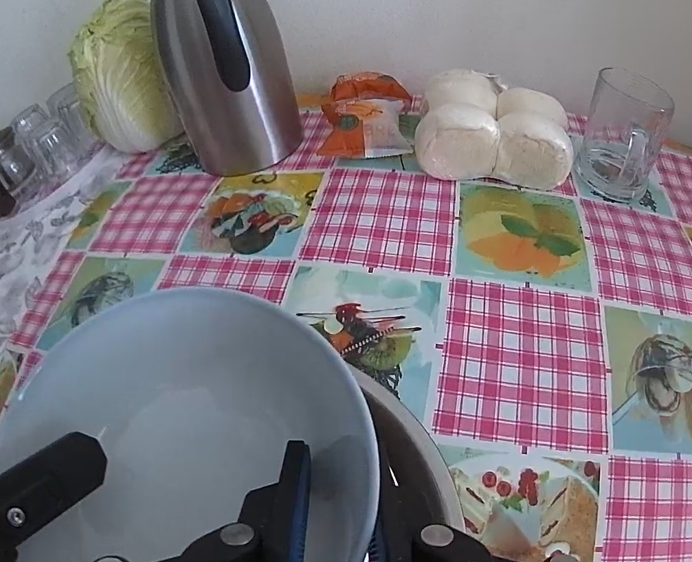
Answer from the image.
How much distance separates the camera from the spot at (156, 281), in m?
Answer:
Seen from the camera, the spot at (156, 281) lies at a depth of 0.356 m.
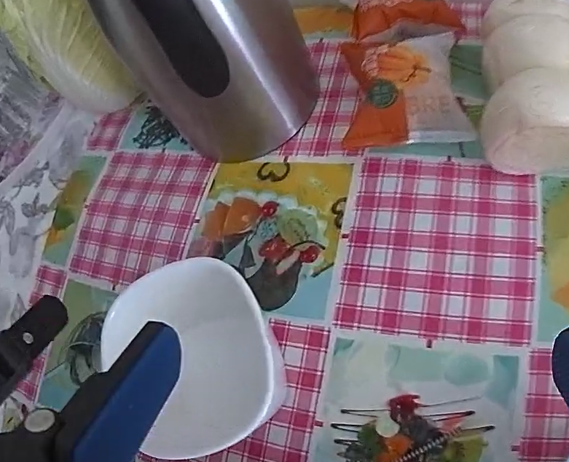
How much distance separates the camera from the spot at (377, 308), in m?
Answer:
Seen from the camera, the spot at (377, 308) lies at a depth of 0.271 m.
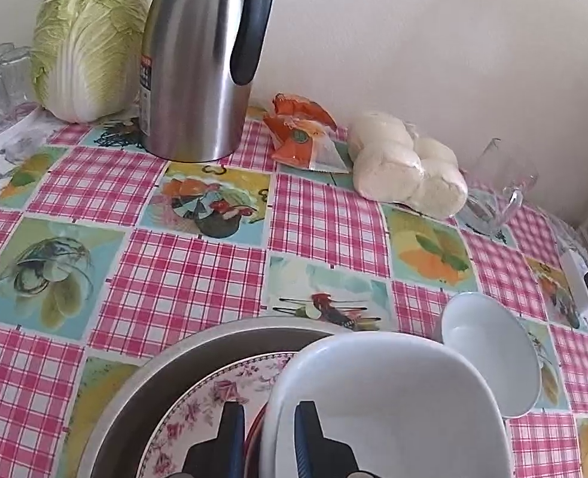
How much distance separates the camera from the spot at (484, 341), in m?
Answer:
Seen from the camera, the spot at (484, 341) lies at a depth of 0.289 m.
